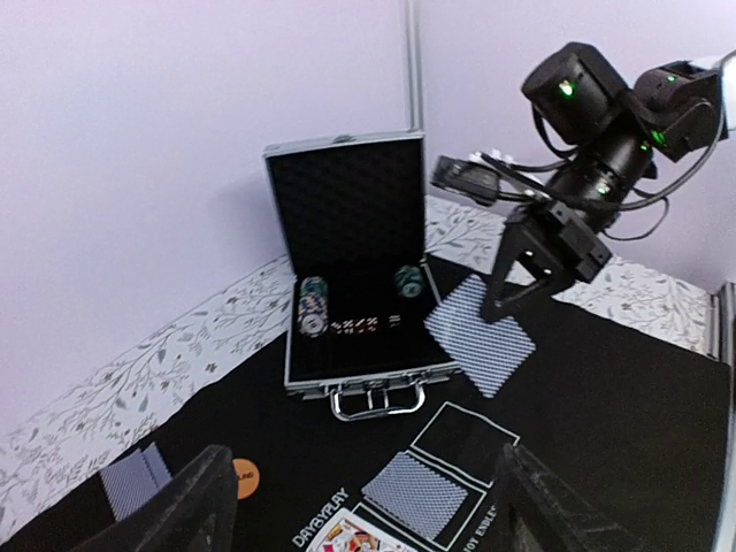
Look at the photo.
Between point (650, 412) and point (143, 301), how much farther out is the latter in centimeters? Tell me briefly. Looks like 17.0 centimeters.
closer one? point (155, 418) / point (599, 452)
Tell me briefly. Point (599, 452).
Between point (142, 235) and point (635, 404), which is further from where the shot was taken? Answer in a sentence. The more distant is point (142, 235).
